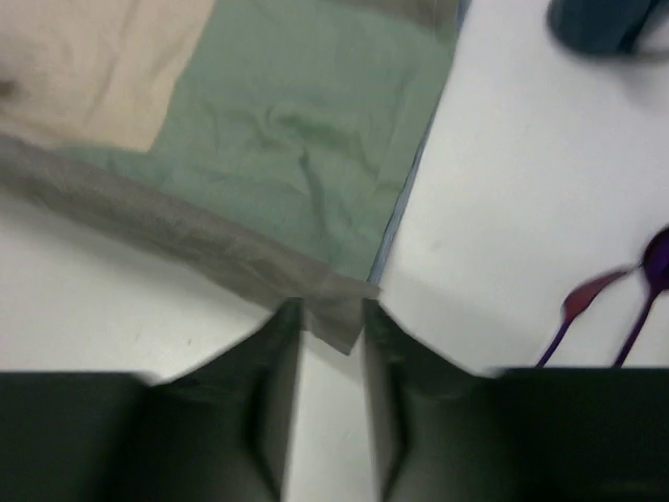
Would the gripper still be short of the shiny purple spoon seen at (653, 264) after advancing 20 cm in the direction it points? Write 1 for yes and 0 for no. 0
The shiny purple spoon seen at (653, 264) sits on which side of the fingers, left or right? right
